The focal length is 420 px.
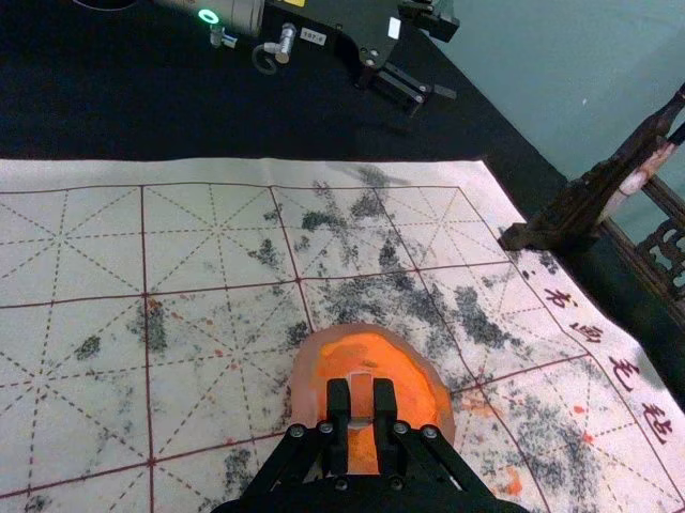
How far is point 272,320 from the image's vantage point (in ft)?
0.887

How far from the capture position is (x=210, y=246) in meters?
0.296

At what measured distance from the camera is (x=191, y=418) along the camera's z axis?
219 millimetres

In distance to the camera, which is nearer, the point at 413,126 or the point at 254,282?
the point at 254,282

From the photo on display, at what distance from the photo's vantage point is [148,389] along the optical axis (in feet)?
0.729

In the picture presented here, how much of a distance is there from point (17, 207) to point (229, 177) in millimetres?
145

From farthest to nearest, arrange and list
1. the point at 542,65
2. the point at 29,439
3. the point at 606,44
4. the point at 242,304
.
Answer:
the point at 542,65, the point at 606,44, the point at 242,304, the point at 29,439

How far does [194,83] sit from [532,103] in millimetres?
408

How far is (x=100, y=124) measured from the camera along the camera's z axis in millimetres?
350

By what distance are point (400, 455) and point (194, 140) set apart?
0.326 metres

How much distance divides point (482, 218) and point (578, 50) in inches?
9.87

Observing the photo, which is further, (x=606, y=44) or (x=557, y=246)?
(x=606, y=44)

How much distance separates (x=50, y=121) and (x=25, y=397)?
23.6cm

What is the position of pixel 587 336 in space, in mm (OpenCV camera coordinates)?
(191, 62, 324)

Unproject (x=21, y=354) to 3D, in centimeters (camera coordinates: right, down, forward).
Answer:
(-16.6, 5.1, 21.8)

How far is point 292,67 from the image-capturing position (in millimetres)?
508

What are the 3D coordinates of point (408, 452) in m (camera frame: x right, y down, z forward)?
(0.020, 0.059, 0.125)

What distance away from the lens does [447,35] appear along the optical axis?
33.8 cm

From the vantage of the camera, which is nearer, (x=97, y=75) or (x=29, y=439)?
(x=29, y=439)

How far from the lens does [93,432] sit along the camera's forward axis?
20.3 centimetres

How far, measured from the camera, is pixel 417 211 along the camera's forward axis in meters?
0.384

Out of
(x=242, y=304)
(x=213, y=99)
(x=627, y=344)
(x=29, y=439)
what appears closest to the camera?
(x=29, y=439)

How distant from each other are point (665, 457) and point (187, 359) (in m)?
0.305
